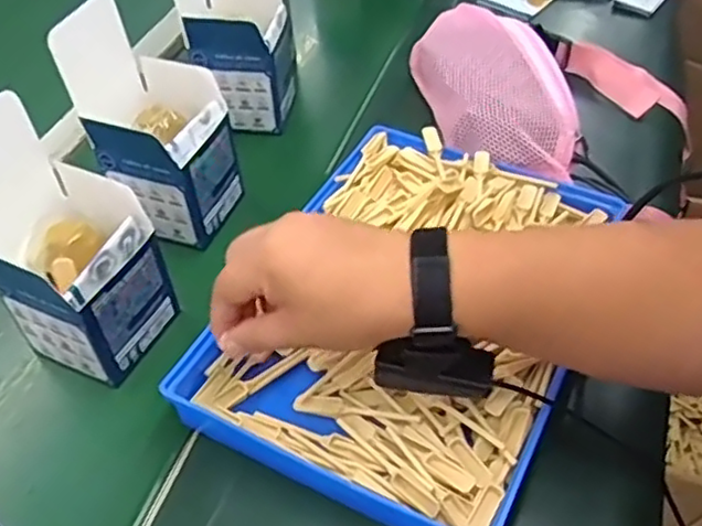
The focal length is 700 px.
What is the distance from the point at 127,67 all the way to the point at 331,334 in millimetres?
321

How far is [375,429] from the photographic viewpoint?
18.05 inches

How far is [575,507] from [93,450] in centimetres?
33.2

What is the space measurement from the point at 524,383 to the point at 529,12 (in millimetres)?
568

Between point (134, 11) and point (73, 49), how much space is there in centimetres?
90.5

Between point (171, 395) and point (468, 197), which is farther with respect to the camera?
point (468, 197)

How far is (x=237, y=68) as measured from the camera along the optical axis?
668 millimetres

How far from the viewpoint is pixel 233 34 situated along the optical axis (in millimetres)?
640

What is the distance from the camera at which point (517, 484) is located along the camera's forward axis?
1.362 feet

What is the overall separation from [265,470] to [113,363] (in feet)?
0.449

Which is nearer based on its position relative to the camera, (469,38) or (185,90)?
(185,90)

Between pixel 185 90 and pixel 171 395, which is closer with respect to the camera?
pixel 171 395

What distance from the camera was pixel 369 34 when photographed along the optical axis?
3.415ft

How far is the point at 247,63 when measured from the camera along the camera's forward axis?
26.08 inches

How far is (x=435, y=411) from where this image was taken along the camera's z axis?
1.510 feet

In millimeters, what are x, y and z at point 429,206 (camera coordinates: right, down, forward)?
(63, -44, 554)

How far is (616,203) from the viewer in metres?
0.568

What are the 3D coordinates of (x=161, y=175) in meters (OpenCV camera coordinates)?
(-0.148, -0.068, 0.557)

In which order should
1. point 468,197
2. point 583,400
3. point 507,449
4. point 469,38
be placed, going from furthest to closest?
point 469,38 → point 468,197 → point 583,400 → point 507,449

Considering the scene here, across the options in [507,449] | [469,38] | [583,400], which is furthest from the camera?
[469,38]

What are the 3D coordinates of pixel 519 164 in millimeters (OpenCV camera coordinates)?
(145, -85, 601)

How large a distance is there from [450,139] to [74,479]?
16.33 inches

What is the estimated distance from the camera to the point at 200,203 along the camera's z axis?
1.907ft
